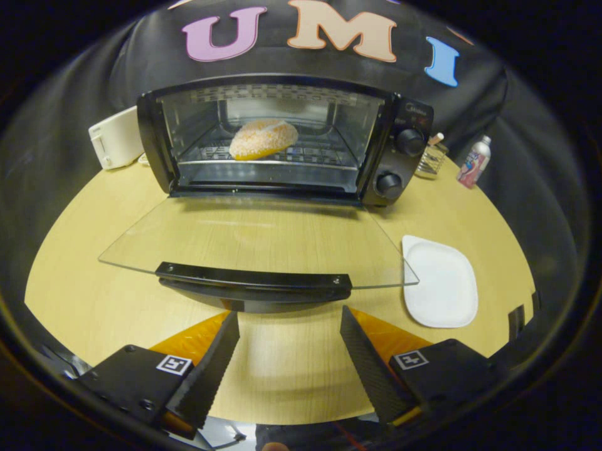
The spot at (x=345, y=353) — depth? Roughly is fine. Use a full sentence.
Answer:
In camera coordinates, the spot at (x=345, y=353) has a depth of 16 centimeters.
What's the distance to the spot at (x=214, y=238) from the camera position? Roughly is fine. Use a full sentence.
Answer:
The distance from the camera to the spot at (x=214, y=238) is 24 centimeters.
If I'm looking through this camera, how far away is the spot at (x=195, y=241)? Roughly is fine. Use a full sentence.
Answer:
The z-distance from the camera to the spot at (x=195, y=241) is 23 centimeters.
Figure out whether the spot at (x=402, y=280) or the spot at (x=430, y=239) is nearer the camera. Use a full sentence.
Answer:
For the spot at (x=430, y=239) versus the spot at (x=402, y=280), closer to the camera is the spot at (x=402, y=280).
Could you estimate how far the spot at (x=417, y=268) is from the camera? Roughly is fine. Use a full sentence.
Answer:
The estimated depth of the spot at (x=417, y=268) from the camera is 23 centimeters.
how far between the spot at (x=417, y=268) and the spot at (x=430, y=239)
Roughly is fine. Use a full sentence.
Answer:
The vector from the spot at (x=417, y=268) to the spot at (x=430, y=239) has a length of 8 centimeters.
